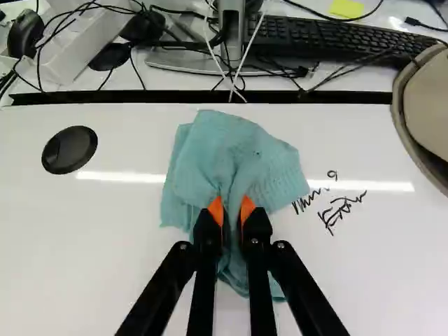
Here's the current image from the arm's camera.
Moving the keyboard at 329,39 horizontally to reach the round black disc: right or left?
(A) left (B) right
(A)
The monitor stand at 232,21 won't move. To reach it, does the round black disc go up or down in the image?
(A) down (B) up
(B)
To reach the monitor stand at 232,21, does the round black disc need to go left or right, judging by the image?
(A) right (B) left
(A)
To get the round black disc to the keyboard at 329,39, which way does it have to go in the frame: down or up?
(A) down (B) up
(B)
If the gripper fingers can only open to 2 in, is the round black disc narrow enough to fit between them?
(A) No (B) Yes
(A)
